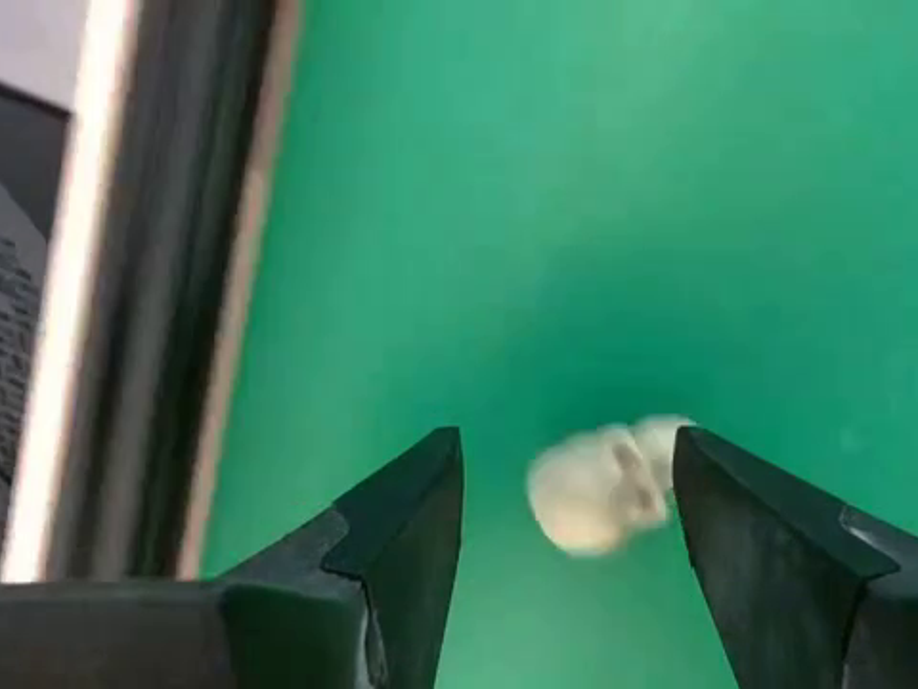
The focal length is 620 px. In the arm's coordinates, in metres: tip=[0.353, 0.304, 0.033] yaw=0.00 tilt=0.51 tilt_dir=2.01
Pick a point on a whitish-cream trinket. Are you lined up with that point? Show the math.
Whitish-cream trinket: at (605, 485)
Going straight down, the gripper lands at: (572, 457)
Offset right in the picture ≈ 0.006 m
Offset up in the picture ≈ -0.005 m
Picture right, in the arm's axes = (cos(yaw), sin(yaw)) = (cos(0.00), sin(0.00)) = (1.000, 0.000)
Picture up, in the arm's axes = (-sin(yaw), cos(yaw)) = (0.000, 1.000)
Move = offset right × picture right + offset up × picture up = 0.006 × (1.000, 0.000) + (-0.005) × (0.000, 1.000) = (0.006, -0.005) m
New position = tip + move = (0.353, 0.304) + (0.006, -0.005) = (0.359, 0.299) m
Distance to move = √(0.006² + (-0.005)²) = 0.008 m
Lined up (within 0.02 m)? 0.008 < 0.02, so yes
